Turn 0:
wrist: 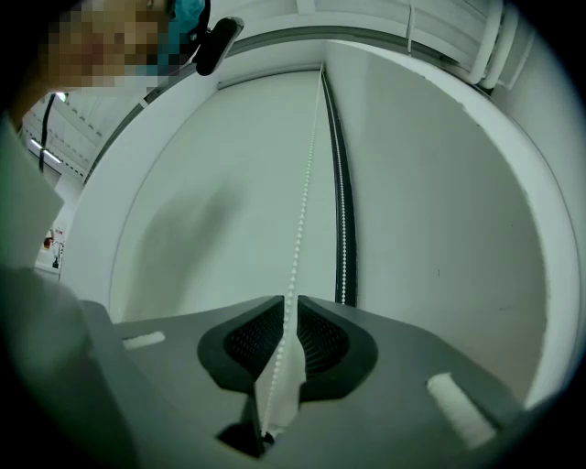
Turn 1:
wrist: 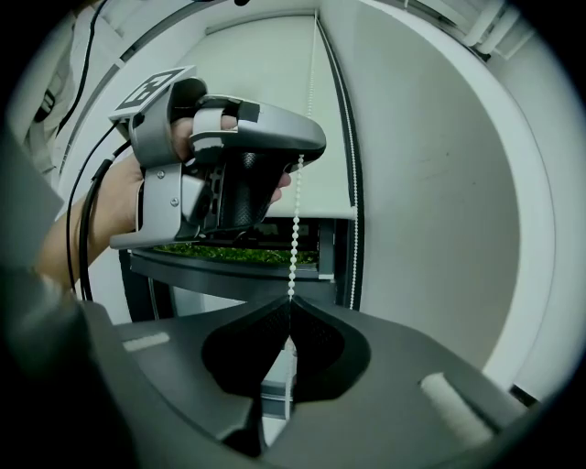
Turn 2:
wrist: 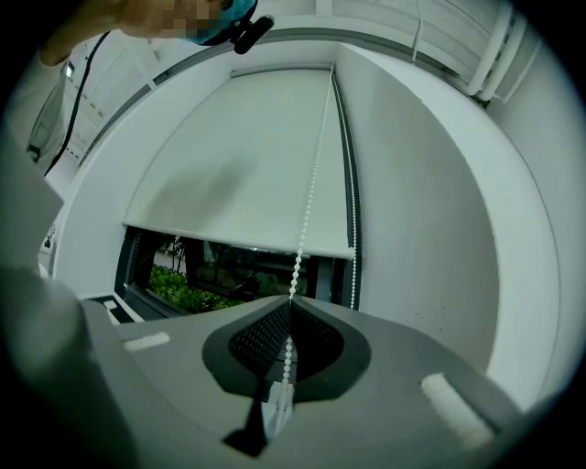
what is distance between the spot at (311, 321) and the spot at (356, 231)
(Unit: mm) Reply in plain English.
Straight-line distance, the spot at (311, 321) to the spot at (356, 231): 230 millimeters.

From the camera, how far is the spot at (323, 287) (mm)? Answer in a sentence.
The distance between the lens and the spot at (323, 287) is 283 millimeters.

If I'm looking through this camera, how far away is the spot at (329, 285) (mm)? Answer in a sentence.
In this image, the depth of the spot at (329, 285) is roughly 283 millimeters.

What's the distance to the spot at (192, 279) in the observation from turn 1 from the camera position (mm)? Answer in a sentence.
The distance between the lens and the spot at (192, 279) in the observation from turn 1 is 303 millimeters.

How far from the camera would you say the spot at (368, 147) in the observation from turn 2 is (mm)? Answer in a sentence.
The spot at (368, 147) in the observation from turn 2 is at a depth of 249 millimeters.

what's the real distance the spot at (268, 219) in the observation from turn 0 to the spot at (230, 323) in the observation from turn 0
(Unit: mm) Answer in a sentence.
Between the spot at (268, 219) in the observation from turn 0 and the spot at (230, 323) in the observation from turn 0, the distance is 202 millimeters.

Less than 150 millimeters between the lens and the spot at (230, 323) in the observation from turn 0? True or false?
True.

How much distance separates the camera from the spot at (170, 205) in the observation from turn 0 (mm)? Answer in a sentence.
Seen from the camera, the spot at (170, 205) in the observation from turn 0 lies at a depth of 303 millimeters.

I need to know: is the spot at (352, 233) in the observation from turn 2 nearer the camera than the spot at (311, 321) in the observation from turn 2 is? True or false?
False.

